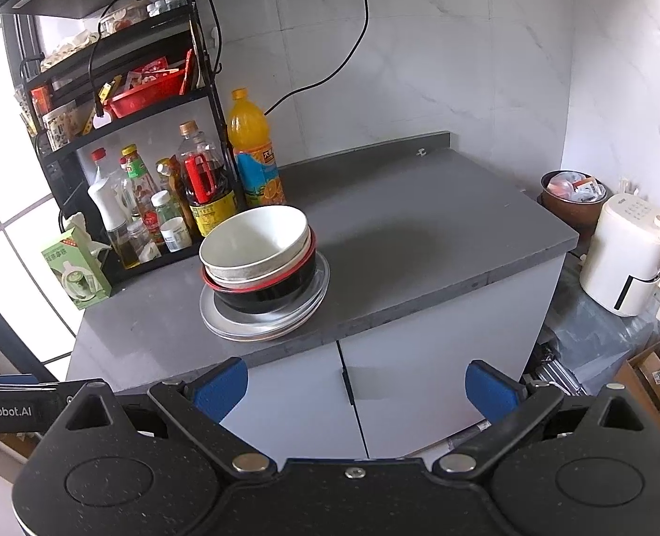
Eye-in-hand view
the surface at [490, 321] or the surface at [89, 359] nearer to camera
the surface at [89, 359]

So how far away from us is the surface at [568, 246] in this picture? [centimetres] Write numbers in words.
fifty-five centimetres

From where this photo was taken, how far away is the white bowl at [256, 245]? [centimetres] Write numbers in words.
fifty-three centimetres

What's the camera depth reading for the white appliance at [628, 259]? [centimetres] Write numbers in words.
fifty-seven centimetres

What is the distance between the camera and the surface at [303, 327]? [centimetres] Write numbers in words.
forty-nine centimetres

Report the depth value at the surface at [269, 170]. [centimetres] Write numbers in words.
sixty-eight centimetres

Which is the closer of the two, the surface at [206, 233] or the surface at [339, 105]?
the surface at [206, 233]

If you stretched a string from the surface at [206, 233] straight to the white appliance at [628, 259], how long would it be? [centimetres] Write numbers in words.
ninety-three centimetres

